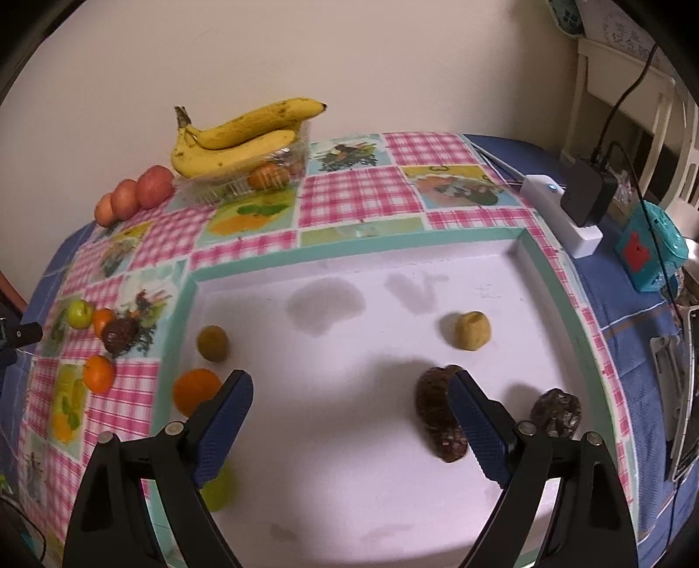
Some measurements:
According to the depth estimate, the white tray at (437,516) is 10.8 cm from the camera.
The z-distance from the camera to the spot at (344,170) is 32.1 cm.
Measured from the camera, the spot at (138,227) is 32.4 cm away.
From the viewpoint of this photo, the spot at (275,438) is 14.6 cm away.
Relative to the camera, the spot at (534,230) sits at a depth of 21.3 cm.
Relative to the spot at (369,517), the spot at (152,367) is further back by 7.2 cm.
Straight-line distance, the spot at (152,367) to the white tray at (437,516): 24.5 cm.
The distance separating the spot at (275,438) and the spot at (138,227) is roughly 40.0 cm.
